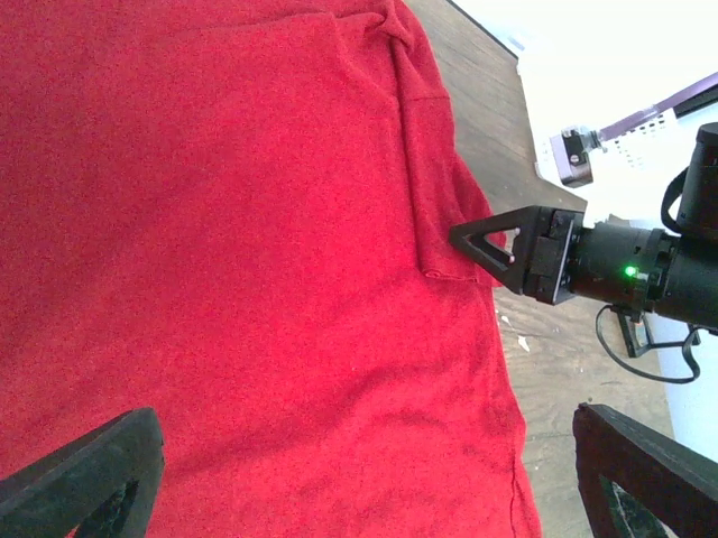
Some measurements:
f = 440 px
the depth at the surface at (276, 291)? 0.278 m
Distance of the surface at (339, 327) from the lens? 0.304 m
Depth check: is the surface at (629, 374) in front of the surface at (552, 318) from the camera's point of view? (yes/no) no
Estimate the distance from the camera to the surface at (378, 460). 0.299 m
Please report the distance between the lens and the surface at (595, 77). 0.710 m
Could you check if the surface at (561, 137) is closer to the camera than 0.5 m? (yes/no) yes
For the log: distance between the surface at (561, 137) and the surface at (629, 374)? 0.453 m
